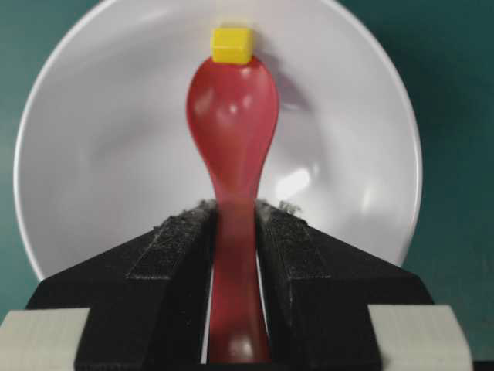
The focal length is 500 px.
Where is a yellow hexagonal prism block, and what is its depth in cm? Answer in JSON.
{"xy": [231, 45], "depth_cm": 18.8}
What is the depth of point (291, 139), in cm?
22.6
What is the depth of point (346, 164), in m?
0.209
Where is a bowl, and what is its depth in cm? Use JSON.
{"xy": [99, 154], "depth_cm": 21.4}
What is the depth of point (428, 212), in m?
0.235
